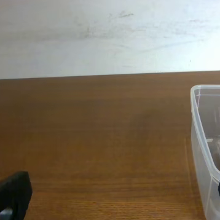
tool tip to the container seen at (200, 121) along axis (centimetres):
15
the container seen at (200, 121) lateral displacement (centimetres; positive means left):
-9
